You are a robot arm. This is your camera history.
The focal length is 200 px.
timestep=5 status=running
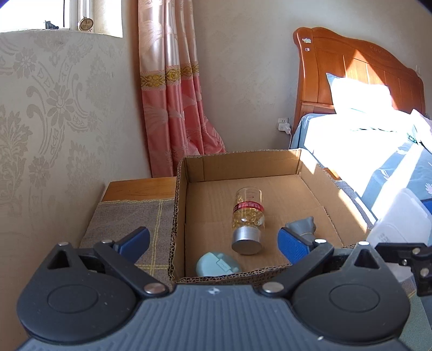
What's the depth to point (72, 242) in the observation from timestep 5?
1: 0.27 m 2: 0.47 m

1

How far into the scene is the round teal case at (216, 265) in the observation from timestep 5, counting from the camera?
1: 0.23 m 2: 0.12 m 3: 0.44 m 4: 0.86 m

1

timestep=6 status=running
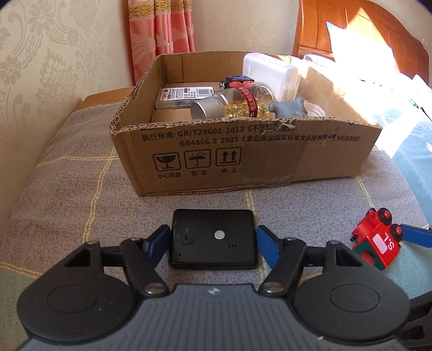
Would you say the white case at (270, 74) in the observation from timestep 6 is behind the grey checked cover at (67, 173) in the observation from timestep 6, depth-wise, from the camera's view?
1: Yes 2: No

1

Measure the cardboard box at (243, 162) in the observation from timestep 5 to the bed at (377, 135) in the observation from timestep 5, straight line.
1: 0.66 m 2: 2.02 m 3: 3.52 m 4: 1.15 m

4

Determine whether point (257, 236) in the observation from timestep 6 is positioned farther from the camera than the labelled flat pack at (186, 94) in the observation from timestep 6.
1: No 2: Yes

1

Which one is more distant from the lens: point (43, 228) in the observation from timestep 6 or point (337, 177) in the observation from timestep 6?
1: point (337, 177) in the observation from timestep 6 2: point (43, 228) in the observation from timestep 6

1

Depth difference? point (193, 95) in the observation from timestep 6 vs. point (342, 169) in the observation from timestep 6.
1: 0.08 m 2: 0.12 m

1

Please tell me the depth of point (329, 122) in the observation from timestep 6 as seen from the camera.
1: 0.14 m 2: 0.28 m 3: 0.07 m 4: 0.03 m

1

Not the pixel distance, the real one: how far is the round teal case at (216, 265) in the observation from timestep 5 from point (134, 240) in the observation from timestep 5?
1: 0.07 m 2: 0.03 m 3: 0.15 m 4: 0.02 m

3

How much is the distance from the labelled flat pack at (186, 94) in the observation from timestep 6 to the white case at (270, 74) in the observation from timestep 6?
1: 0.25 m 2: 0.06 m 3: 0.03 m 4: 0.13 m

4

